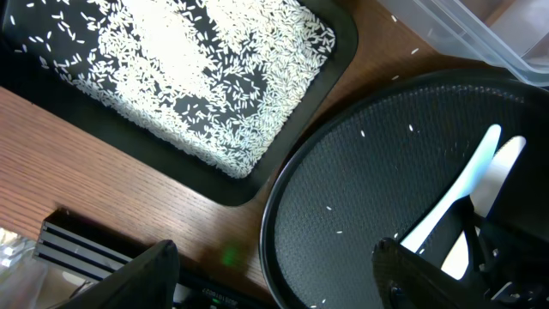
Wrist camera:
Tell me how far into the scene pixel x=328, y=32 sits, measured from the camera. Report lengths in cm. Approx. 23.1 cm
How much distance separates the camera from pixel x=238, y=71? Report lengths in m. Approx. 0.244 m
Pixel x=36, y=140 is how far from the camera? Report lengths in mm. Approx. 278 mm
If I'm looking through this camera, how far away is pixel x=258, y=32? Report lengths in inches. Approx. 9.1 in
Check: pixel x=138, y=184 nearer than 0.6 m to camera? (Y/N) Y
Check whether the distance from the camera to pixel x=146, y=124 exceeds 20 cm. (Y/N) Y
